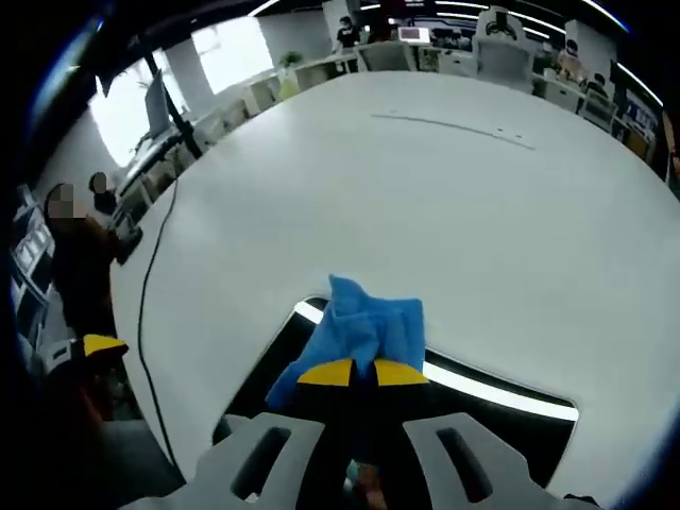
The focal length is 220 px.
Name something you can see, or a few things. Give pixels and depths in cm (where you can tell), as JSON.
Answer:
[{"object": "dark mirror", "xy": [499, 425]}, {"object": "blue cloth", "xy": [372, 323], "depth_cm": 11.4}]

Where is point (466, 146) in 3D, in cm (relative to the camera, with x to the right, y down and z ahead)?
(16.2, -15.9, 25.4)

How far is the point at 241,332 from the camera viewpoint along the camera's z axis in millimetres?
162

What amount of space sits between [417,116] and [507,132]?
0.169 m

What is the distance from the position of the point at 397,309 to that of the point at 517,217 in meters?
0.162

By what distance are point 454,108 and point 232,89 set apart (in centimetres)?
480.4

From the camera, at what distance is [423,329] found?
120mm

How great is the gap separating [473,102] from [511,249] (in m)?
0.445

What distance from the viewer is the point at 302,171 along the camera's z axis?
10.92 inches

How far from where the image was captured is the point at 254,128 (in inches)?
19.19

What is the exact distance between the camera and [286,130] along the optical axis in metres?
0.403

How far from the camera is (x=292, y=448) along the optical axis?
0.046 metres

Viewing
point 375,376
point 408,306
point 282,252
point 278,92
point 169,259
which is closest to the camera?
point 375,376

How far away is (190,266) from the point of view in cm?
22.2

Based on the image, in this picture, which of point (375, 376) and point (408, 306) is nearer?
point (375, 376)

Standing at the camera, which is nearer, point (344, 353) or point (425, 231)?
point (344, 353)

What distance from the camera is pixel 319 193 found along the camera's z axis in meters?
0.240

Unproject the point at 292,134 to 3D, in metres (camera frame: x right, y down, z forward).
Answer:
(-0.113, -0.244, 0.376)
